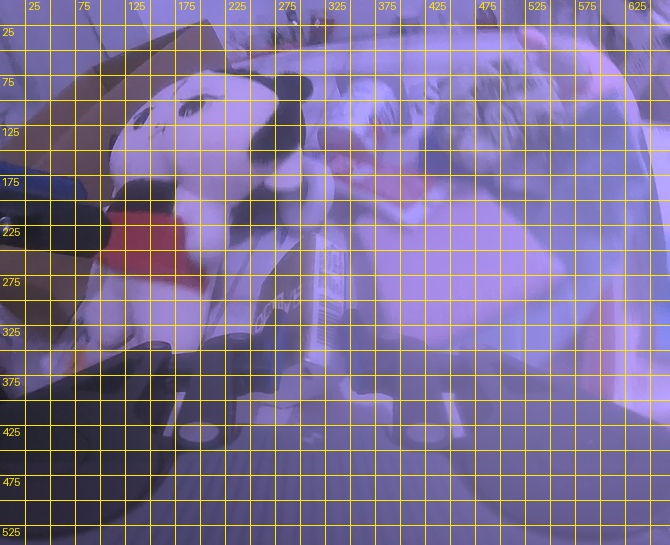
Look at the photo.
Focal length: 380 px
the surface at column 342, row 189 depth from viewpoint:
0.246 metres
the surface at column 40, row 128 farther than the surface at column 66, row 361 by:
0.182 metres
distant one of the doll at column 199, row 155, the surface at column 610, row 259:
The doll at column 199, row 155
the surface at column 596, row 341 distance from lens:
0.137 metres
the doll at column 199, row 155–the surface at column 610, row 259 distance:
0.225 metres
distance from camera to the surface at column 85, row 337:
0.266 metres
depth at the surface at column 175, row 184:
0.218 metres
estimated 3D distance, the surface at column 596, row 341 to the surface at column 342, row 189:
0.175 metres
